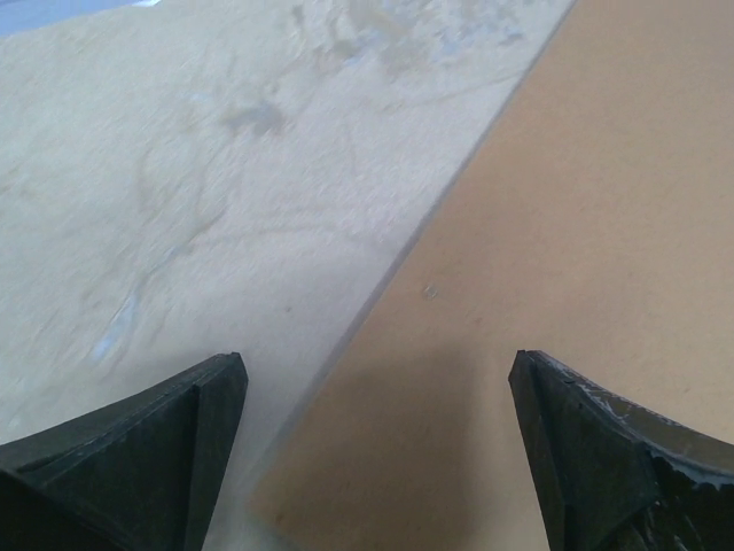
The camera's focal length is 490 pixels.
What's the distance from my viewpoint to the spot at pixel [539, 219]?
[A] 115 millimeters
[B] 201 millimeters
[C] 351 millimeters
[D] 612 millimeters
[B]

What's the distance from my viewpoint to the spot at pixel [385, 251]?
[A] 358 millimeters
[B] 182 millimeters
[B]

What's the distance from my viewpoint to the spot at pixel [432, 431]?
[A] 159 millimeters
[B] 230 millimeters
[A]

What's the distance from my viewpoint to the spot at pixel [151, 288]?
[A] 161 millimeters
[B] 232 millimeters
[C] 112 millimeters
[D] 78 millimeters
[A]

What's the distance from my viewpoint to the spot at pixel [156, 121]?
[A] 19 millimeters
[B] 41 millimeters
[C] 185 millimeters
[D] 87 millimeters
[C]

